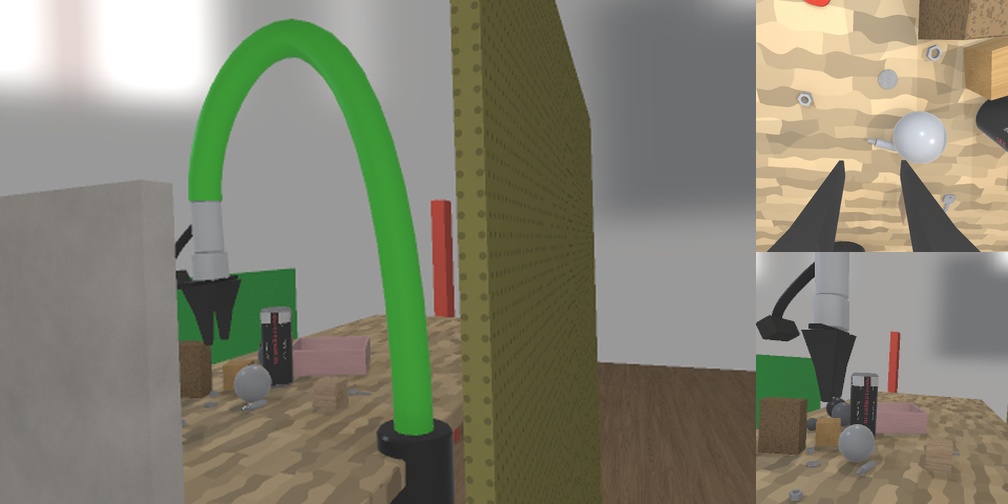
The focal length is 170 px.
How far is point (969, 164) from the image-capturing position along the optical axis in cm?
24.7

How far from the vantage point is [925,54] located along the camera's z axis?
17.1 centimetres

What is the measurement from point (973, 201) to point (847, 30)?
316 millimetres

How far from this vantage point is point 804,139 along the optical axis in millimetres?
204

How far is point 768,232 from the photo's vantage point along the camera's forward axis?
0.933 ft

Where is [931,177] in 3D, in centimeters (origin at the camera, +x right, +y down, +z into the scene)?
(7.4, 7.8, 25.4)

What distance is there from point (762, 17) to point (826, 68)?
0.067 meters

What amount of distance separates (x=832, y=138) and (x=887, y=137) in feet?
0.228

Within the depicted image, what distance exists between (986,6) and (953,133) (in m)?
0.160

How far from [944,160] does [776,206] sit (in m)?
0.269

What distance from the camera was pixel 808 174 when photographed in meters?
0.231

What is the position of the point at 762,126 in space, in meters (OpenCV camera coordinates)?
(-0.143, 0.000, 0.191)

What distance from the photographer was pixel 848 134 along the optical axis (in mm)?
206

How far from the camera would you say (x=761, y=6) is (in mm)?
140

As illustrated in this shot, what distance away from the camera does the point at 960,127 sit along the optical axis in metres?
0.217

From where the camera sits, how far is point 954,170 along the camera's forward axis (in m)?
0.251

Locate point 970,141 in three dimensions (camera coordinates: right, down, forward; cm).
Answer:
(11.8, 2.1, 22.9)
